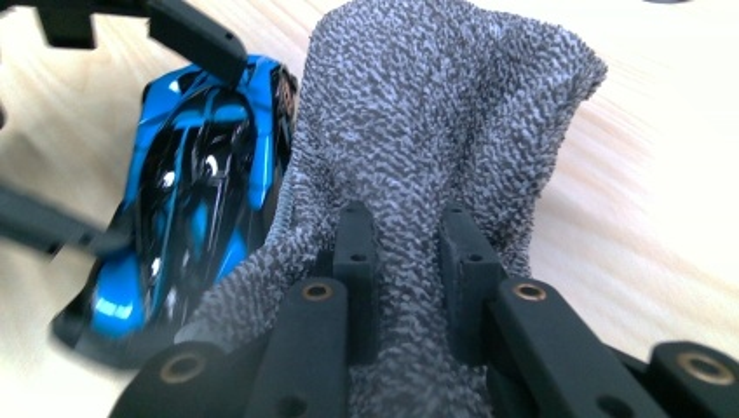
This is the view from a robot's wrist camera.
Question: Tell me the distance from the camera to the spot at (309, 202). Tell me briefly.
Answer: Looks like 10.1 centimeters.

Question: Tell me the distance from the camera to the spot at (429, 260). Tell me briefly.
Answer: Looks like 8.7 centimeters.

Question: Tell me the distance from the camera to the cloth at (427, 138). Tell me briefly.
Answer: Looks like 9.9 centimeters.

